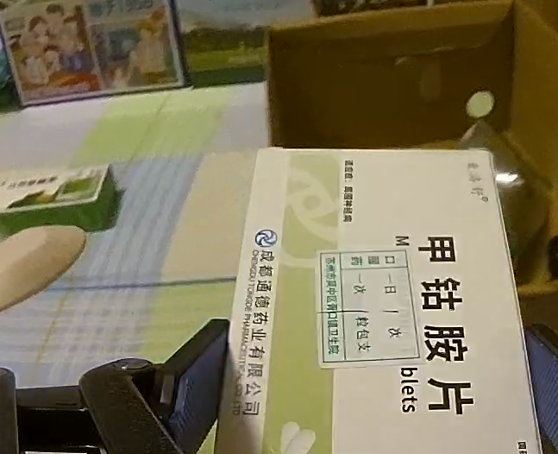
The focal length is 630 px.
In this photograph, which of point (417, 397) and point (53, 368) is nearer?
point (417, 397)

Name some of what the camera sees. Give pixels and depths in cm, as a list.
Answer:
- white medicine box [380, 318]: 13.9 cm

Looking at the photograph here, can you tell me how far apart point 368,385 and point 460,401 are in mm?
19

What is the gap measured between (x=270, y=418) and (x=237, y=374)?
1.3 centimetres

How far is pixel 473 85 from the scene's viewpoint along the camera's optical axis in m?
0.535

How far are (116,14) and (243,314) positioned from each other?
618 millimetres

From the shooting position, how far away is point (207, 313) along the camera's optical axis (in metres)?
0.443

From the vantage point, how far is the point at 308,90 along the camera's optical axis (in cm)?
53.1

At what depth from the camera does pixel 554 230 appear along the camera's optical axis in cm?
45.2

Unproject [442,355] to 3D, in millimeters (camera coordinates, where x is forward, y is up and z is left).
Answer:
(131, -27, -34)

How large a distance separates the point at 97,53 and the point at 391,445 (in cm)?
67.9

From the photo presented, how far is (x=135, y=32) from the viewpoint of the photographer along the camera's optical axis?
69.2cm

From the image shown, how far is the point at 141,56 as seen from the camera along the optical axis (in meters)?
0.710

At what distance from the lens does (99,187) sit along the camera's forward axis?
0.533 meters

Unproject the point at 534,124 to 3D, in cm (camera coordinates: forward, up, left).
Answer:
(50.3, 8.4, -21.0)

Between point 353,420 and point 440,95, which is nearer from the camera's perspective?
point 353,420

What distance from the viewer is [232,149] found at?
0.610 m

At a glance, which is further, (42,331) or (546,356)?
(42,331)
